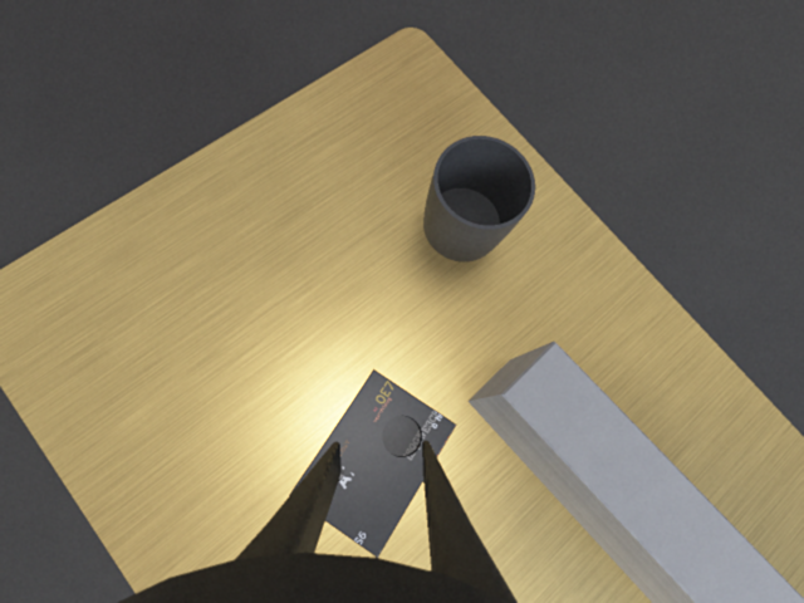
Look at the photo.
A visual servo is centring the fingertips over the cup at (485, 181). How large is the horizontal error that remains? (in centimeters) 12.2 cm
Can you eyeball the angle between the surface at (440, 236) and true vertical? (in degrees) 3°
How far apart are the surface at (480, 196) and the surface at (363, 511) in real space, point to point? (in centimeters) 16.4 cm
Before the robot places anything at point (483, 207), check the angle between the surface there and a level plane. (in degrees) 0°
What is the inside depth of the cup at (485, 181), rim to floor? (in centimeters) 4.2 cm
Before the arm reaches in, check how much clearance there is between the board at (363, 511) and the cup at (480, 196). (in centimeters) 6.8 cm
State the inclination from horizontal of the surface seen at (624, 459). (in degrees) 0°
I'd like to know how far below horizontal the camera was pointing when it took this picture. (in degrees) 74°
